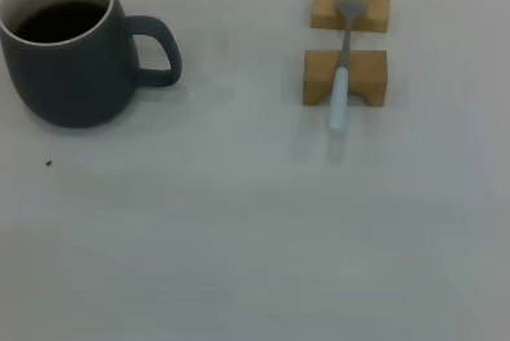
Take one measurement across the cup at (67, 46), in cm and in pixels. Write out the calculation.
True size: about 9.1 cm
Endpoints: (12, 78), (125, 14)
Apparent size = sqrt((125 - 12)^2 + (78 - 14)^2) = 130 px
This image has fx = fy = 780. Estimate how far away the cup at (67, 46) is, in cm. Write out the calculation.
Depth = focal length * true size / apparent size = 780 * 9.1 / 130 = 54.6 cm
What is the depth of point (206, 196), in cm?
55.0
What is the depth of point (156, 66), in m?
0.610
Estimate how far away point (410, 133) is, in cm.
57.1
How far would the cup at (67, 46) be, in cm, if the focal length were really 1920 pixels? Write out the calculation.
Depth = focal length * true size / apparent size = 1920 * 9.1 / 130 = 134.4 cm
